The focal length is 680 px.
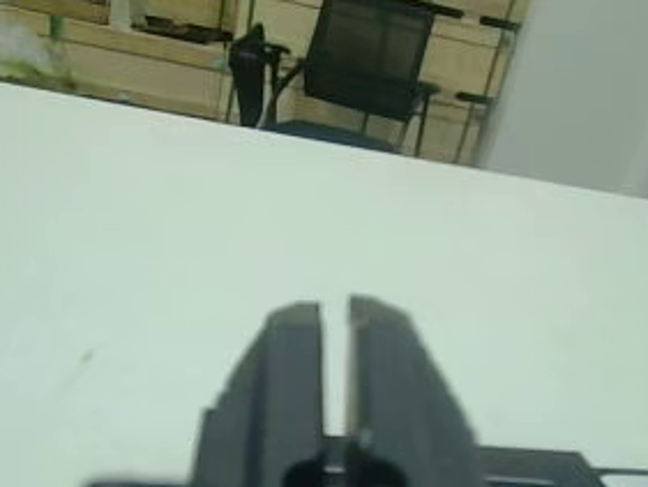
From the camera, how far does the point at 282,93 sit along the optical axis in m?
2.825

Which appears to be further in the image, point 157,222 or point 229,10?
point 229,10

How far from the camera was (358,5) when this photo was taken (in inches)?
104.91

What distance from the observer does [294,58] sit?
9.390 ft

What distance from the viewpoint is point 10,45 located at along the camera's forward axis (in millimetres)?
2707

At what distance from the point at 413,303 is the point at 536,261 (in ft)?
0.499

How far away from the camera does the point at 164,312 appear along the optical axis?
0.954ft

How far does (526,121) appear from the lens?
2822 mm

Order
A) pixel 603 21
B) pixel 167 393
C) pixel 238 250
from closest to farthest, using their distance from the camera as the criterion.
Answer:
pixel 167 393 → pixel 238 250 → pixel 603 21

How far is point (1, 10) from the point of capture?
2.678 metres

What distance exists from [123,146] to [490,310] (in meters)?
0.322

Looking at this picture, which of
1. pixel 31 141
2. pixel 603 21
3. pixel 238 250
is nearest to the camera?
pixel 238 250

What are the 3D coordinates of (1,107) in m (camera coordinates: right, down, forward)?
(-0.259, -0.106, 0.577)

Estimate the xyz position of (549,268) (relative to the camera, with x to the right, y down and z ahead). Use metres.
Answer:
(0.154, 0.018, 0.467)

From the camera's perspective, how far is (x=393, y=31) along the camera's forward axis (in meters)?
2.679

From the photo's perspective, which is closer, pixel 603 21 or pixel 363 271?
pixel 363 271

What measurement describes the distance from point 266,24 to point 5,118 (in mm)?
2472

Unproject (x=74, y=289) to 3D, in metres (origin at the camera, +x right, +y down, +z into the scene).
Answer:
(-0.108, 0.020, 0.296)

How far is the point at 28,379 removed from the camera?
22.4 centimetres

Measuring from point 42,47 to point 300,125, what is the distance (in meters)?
1.002

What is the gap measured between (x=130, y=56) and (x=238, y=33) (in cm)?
47.6

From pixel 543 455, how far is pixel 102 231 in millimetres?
262

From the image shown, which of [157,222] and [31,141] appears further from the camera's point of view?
[31,141]
